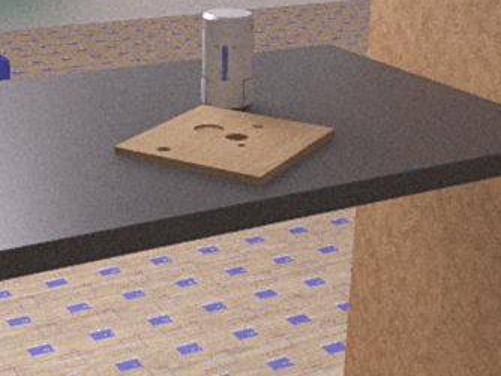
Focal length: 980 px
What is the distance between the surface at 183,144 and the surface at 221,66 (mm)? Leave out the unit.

177

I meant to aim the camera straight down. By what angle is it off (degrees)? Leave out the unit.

69

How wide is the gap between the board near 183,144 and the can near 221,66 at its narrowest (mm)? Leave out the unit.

14

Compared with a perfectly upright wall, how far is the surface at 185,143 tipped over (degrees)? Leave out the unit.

90

